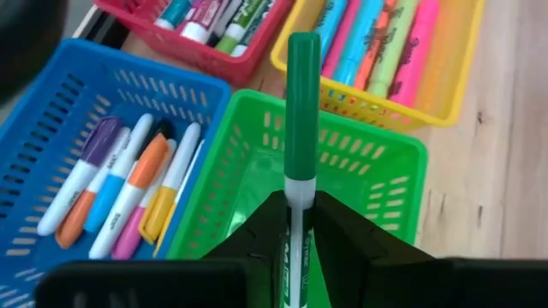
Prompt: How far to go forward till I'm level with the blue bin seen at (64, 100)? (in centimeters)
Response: About 8.2 centimeters

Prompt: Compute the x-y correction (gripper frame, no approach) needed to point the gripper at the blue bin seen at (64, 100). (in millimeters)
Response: Left by 147 millimeters; up by 29 millimeters

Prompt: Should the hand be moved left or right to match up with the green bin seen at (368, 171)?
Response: Right

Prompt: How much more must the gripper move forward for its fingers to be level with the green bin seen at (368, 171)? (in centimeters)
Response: About 7.7 centimeters

